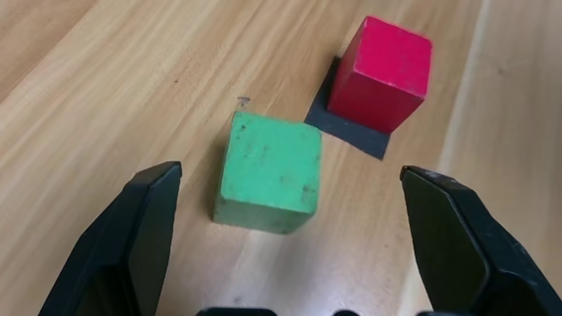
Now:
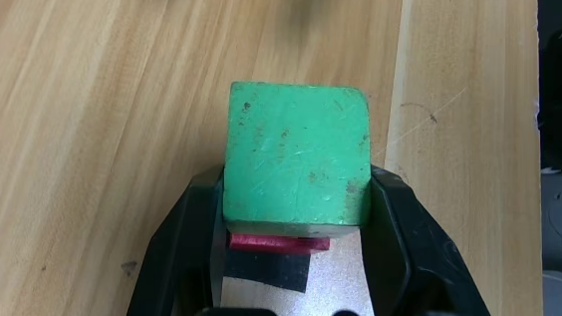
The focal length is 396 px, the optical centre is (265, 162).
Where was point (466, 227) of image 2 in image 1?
[520, 158]
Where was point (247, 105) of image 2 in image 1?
moved
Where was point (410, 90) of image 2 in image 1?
[484, 47]
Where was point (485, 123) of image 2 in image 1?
[545, 88]
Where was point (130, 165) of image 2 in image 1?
[250, 32]
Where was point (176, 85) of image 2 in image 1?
out of view
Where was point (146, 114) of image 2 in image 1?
[270, 1]
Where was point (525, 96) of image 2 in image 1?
out of view
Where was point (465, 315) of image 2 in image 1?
on the gripper
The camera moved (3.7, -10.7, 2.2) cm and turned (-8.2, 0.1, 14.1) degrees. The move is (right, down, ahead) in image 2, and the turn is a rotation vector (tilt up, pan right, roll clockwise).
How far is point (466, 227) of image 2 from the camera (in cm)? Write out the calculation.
Match in image 1: (520, 158)
Lens distortion: small
With the camera's turn undone = (520, 158) rotated by (8.2, -0.1, -14.1) degrees = (509, 38)
Disparity in y = 38 - 227 = -189 px
Pixels from centre = 38 - 162 = -124 px
Depth = (focal length * move down - pixels from centre * move ahead) / disparity = (396 * (-10.7) - (-124) * 2.2) / (-189) = (-4237.2 - (-272.8)) / (-189) = -3964.4 / (-189) = 21.0 cm
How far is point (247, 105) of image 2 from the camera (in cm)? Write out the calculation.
Match in image 1: it moved, so can't triangulate
Depth by eye ~ 11.1 cm
